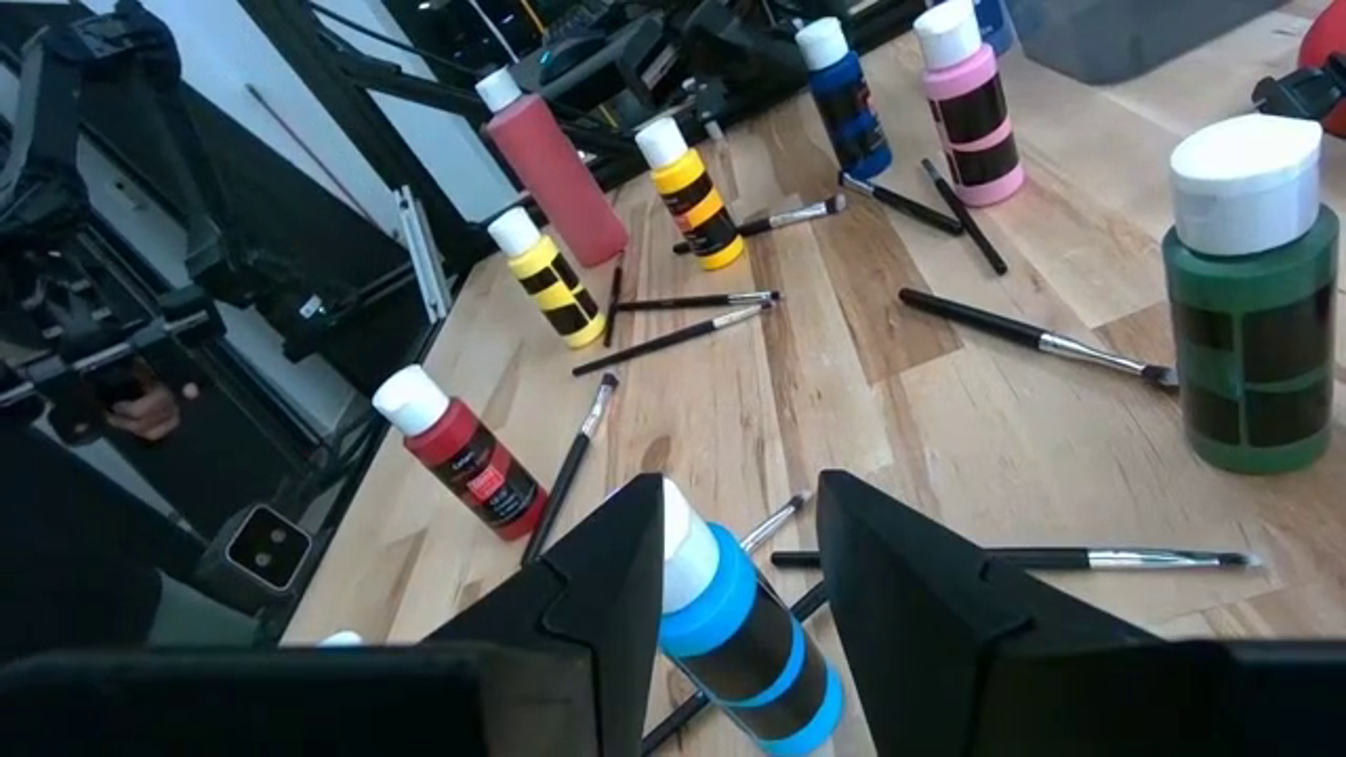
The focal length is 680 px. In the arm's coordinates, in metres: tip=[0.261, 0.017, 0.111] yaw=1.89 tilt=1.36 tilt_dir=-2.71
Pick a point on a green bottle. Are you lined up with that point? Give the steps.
Green bottle: pixel (1250, 240)
Where the gripper would land if lowered straight down: below the image
Gap right in the image: about 0.112 m
Gap up in the image: about 0.068 m
Image right, in the arm's axes = (cos(yaw), sin(yaw)) = (cos(1.89), sin(1.89)) = (-0.314, 0.949)
Image up, in the arm's axes = (-sin(yaw), cos(yaw)) = (-0.949, -0.314)
Move = gap right * image right + gap up * image up = 0.112 * (-0.314, 0.949) + 0.068 * (-0.949, -0.314) = (-0.100, 0.085) m
Goal = tip + move = (0.261, 0.017) + (-0.100, 0.085) = (0.161, 0.102) m
Length of the move = sqrt((-0.100)^2 + 0.085^2) = 0.131 m
Lined up (within 0.02 m)? 0.131 >= 0.02, so no
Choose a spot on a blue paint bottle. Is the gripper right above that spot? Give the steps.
Blue paint bottle: pixel (838, 85)
Where the gripper would land if lowered straight down: below the image
Gap right in the image: about 0.067 m
Gap up in the image: about 0.361 m
Image right, in the arm's axes = (cos(yaw), sin(yaw)) = (cos(1.89), sin(1.89)) = (-0.314, 0.949)
Image up, in the arm's axes = (-sin(yaw), cos(yaw)) = (-0.949, -0.314)
Move = gap right * image right + gap up * image up = 0.067 * (-0.314, 0.949) + 0.361 * (-0.949, -0.314) = (-0.364, -0.050) m
Goal = tip + move = (0.261, 0.017) + (-0.364, -0.050) = (-0.103, -0.033) m
Length of the move = sqrt((-0.364)^2 + (-0.050)^2) = 0.367 m
Lined up (within 0.02 m)? 0.367 >= 0.02, so no
